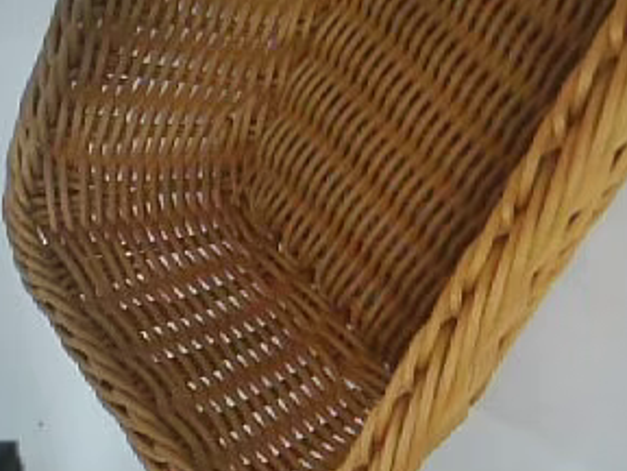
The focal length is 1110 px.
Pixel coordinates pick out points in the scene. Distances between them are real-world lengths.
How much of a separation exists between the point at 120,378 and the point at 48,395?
21.4cm

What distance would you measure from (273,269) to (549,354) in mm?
108

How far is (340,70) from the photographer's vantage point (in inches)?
14.72

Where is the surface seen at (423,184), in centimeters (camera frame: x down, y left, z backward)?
(-1.6, -3.5, -35.2)

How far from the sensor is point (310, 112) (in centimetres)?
38.5

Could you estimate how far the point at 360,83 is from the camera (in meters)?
0.368

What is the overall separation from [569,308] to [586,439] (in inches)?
1.52

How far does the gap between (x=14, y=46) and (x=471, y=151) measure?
11.17 inches

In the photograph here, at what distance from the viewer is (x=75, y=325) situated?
0.355 meters

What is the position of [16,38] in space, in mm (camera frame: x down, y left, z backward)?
(-92, 138, -538)

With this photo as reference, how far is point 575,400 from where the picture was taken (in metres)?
0.321

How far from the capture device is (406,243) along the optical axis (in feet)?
1.174

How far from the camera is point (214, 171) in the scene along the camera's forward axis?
40.5cm

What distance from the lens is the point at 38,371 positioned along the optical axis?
546 mm

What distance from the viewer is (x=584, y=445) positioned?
1.049ft

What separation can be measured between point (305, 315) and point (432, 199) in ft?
0.201

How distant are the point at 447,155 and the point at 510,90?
3.1 cm

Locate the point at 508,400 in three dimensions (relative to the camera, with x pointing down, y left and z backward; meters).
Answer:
(0.051, -0.061, -0.340)
